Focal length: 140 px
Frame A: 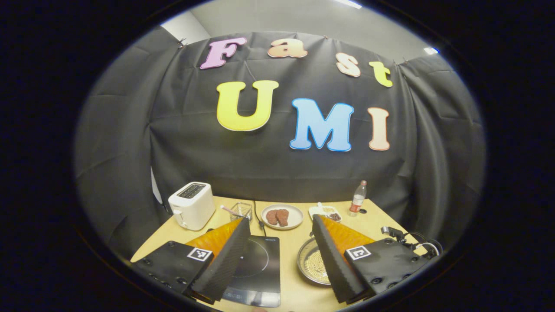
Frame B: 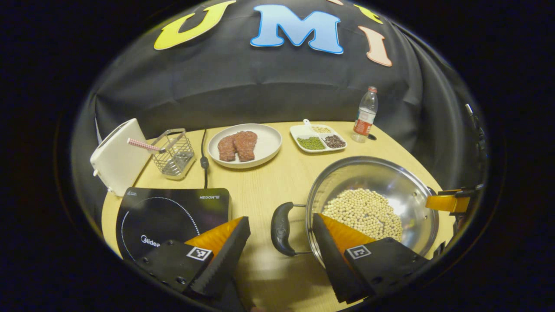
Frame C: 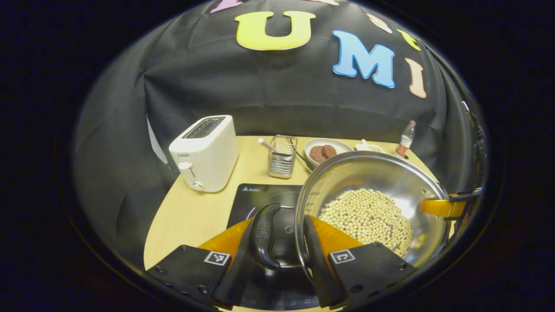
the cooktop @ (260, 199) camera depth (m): 0.308
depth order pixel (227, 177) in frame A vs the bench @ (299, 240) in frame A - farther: pixel (227, 177) in frame A
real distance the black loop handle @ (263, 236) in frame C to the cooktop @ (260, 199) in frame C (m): 0.214
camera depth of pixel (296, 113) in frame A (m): 0.705
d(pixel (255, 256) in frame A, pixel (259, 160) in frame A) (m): 0.561
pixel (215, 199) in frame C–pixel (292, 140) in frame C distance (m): 0.446
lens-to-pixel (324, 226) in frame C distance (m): 0.108
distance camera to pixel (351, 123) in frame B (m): 0.576
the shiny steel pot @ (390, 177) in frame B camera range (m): 0.223
